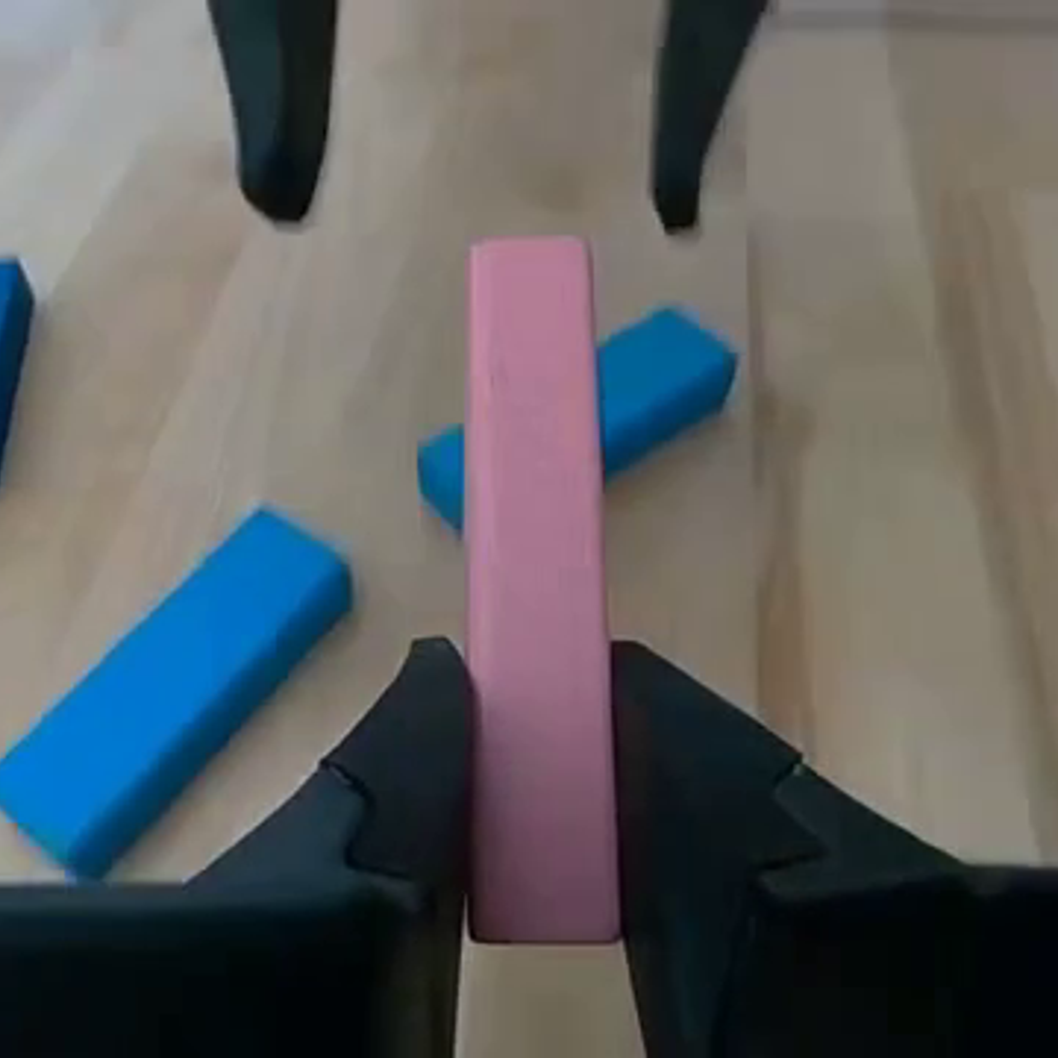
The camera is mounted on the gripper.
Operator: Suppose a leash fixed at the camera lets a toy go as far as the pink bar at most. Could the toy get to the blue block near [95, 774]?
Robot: no
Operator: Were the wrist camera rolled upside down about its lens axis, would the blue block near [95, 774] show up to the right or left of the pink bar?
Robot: right
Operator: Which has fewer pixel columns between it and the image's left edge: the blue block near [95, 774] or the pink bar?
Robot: the blue block
